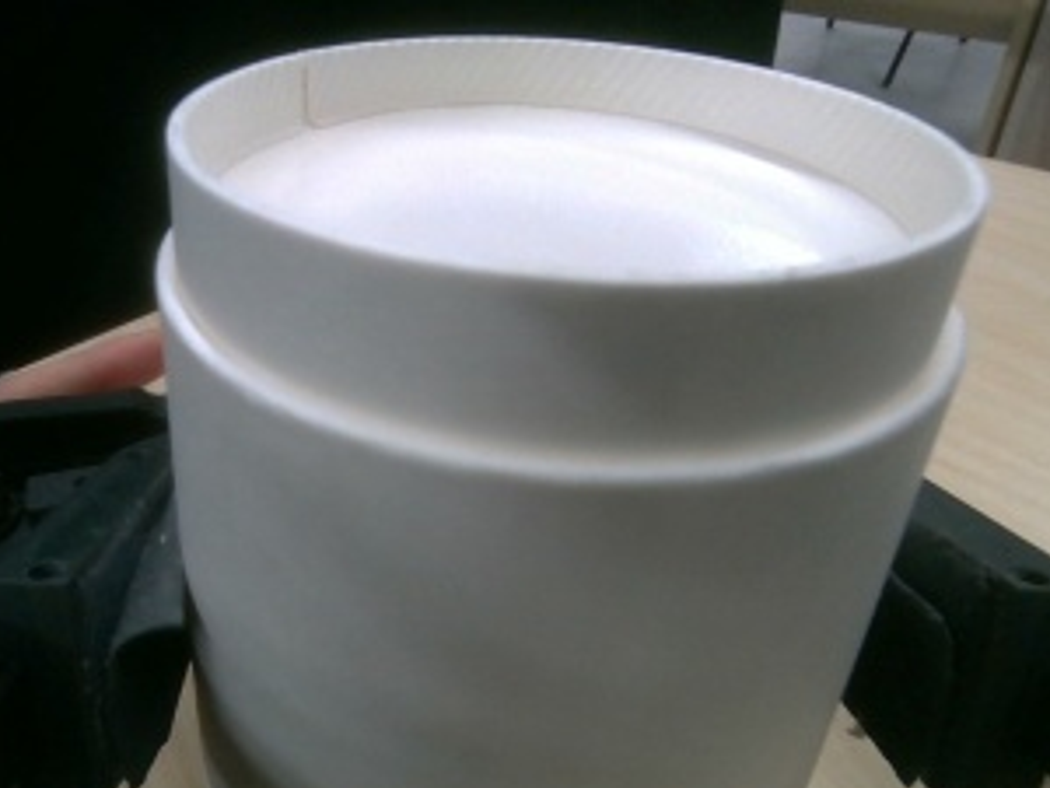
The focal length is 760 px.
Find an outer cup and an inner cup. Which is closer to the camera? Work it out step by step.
Outer cup: at (519, 527), depth ≈ 4.7 cm
Inner cup: at (572, 173), depth ≈ 7.7 cm
Compare the depths: 4.7 < 7.7
Closer: outer cup
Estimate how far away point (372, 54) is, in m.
0.080
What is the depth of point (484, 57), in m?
0.084
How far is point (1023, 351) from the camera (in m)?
0.309
